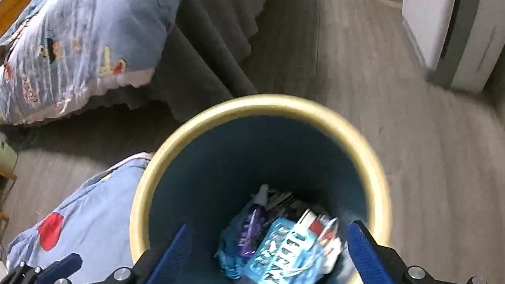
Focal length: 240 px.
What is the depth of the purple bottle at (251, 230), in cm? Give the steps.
True span ≈ 12.5 cm
Edge pixels: (242, 257), (268, 185)
Span in pixels = √((268 - 242)² + (257 - 185)²) = 77 px
Depth = focal length × true span / span in pixels = 240 × 12.5 / 77 = 39.0 cm
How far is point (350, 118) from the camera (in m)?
0.553
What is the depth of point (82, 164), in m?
0.670
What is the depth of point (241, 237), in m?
0.362
